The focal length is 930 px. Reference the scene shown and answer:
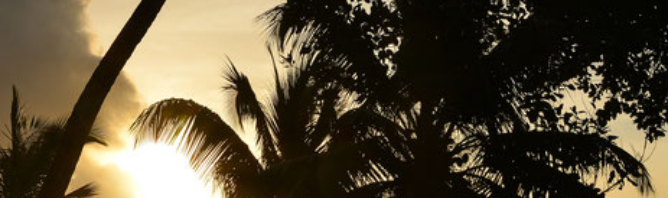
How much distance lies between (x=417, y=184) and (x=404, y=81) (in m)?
3.31

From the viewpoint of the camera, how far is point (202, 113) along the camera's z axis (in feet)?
55.0

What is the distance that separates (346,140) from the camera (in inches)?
545

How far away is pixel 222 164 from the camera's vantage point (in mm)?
16638

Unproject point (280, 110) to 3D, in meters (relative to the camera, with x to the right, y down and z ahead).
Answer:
(-1.02, 0.22, 17.72)

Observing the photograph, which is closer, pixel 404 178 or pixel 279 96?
pixel 404 178

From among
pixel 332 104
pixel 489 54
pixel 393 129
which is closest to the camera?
pixel 489 54

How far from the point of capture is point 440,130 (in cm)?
1307

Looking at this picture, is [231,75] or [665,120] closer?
[665,120]

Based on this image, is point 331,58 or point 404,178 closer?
point 331,58

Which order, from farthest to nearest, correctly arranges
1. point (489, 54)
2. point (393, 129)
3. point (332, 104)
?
point (332, 104) > point (393, 129) > point (489, 54)

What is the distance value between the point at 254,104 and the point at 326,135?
1734mm

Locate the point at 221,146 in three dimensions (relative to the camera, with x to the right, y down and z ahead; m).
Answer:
(-2.03, 0.86, 16.78)

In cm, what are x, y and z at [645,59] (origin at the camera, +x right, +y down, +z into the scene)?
(348, -43, 1046)

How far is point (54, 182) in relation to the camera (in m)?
10.4

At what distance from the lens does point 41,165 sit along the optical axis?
2072 cm

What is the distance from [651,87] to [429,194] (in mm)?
3868

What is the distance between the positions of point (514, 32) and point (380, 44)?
1.48 meters

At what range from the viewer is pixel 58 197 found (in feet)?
34.0

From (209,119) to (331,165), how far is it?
417 cm

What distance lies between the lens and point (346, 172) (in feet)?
43.8

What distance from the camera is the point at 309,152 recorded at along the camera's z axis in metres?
17.1

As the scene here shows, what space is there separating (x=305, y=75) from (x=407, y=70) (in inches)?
294
